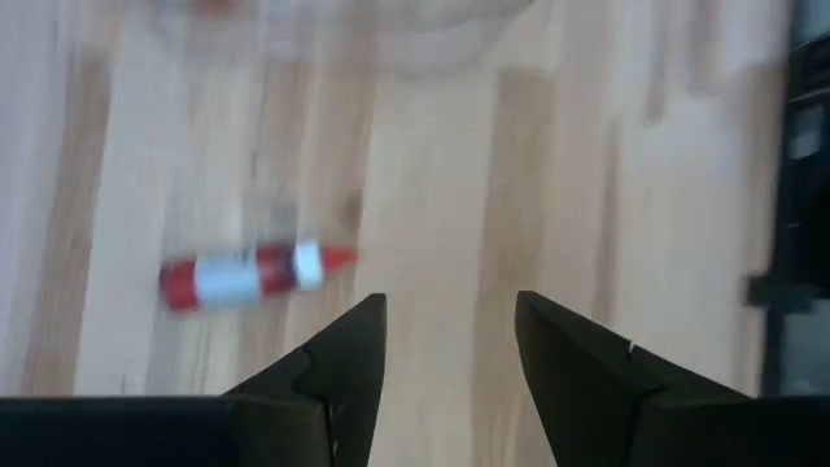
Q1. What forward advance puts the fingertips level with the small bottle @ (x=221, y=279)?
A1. About 0.134 m, forward only.

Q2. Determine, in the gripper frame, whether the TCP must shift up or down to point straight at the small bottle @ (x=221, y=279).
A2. Shift down.

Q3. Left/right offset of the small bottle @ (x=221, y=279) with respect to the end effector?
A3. Just about 0.130 m to the left.

